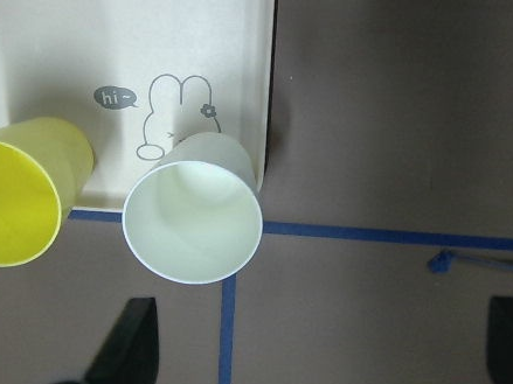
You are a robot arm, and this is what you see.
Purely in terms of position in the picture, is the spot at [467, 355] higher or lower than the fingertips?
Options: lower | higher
lower
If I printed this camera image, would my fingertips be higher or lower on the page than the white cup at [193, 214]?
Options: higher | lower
lower
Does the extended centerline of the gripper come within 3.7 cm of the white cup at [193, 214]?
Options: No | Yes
No
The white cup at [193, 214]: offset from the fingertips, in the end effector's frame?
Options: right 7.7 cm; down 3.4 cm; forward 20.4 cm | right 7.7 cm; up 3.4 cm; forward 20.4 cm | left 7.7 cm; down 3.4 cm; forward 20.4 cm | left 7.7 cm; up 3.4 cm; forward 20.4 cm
left 7.7 cm; down 3.4 cm; forward 20.4 cm
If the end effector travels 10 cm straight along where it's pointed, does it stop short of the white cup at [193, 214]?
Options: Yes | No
Yes
